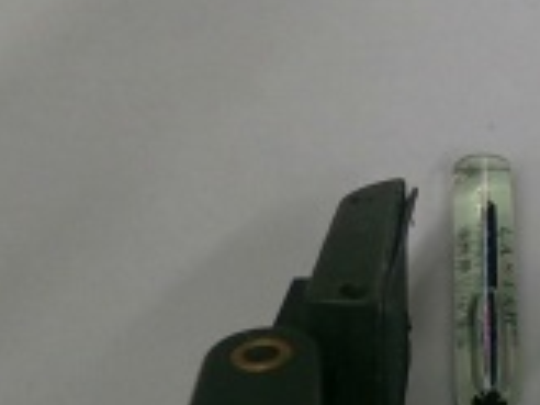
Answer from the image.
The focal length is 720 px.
- What's the length of the vector from the point at [413, 396] to the point at [21, 373]?
(a) 17 centimetres
(b) 6 centimetres
(c) 28 centimetres
(d) 10 centimetres
- (b) 6 centimetres
- Which is closer: the point at [176, 107], the point at [413, 396]?
(a) the point at [413, 396]
(b) the point at [176, 107]
- (a) the point at [413, 396]
- Would you say the point at [21, 373] sits under 5.3 centimetres away from the camera?
(a) No
(b) Yes
- (a) No
- Going by depth from the camera, is the point at [363, 390] the nearer one relative to the point at [195, 294]?
(a) No
(b) Yes
- (b) Yes
